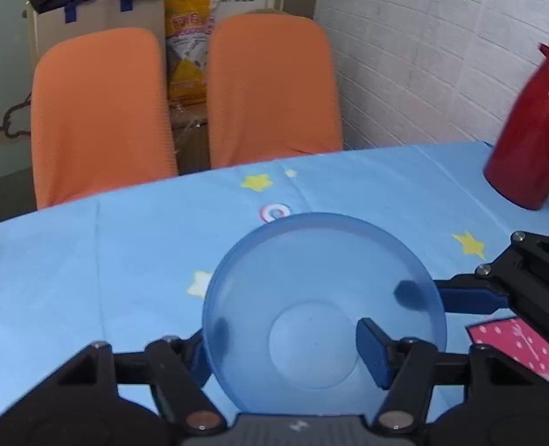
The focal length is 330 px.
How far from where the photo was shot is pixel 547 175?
389 millimetres

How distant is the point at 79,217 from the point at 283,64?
0.653 meters

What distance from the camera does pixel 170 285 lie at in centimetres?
28.5

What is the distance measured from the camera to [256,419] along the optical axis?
5.9 cm

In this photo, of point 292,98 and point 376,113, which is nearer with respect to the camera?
point 292,98

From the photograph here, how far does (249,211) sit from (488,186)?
399 mm

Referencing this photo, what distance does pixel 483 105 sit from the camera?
568 mm

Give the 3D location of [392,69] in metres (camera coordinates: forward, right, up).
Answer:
(0.809, 0.321, 0.436)

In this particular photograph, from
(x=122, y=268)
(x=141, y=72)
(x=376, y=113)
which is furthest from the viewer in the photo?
(x=376, y=113)

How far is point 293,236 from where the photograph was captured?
0.136 m

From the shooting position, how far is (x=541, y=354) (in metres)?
0.237

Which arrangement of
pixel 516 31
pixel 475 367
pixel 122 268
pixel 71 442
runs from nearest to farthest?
pixel 71 442 < pixel 475 367 < pixel 122 268 < pixel 516 31

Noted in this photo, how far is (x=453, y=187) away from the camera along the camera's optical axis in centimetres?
44.4

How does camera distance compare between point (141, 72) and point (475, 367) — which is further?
point (141, 72)

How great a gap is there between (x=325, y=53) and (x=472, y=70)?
405 millimetres

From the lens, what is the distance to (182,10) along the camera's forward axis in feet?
2.952

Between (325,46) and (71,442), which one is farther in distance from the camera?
(325,46)

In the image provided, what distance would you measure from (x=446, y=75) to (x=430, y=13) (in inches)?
6.82

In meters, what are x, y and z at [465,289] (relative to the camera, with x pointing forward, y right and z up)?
(0.112, 0.075, -0.026)

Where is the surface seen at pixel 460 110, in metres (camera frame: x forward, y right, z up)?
(0.632, 0.415, 0.264)

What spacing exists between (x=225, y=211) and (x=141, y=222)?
0.096 m

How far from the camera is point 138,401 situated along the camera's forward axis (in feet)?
0.659

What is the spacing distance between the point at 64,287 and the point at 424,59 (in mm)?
854
